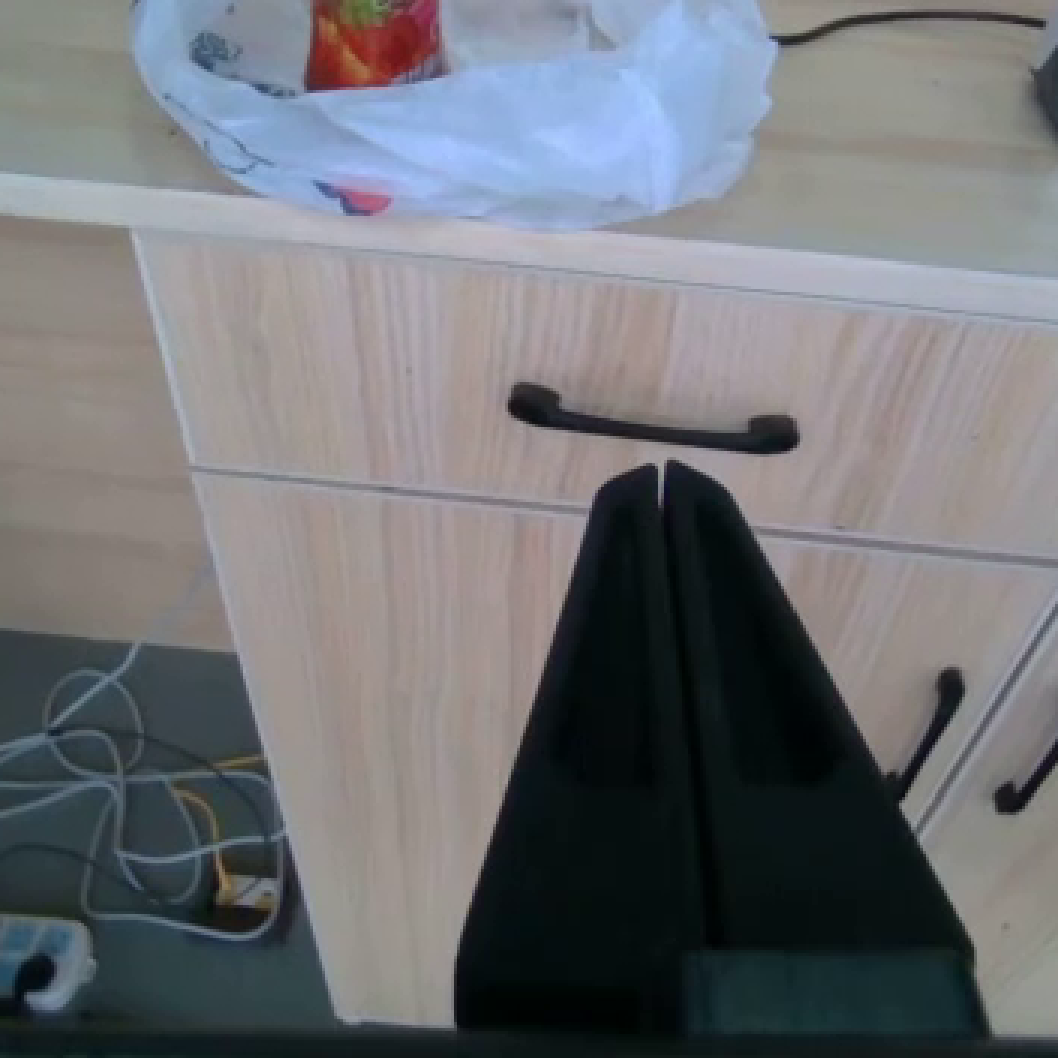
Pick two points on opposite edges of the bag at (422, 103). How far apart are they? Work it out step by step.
True size ≈ 22.3 cm
Edges: (157, 103), (770, 103)
Size in the image = 770 − 157 = 613 px
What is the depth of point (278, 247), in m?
0.401
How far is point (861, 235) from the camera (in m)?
0.406
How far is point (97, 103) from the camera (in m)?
0.439
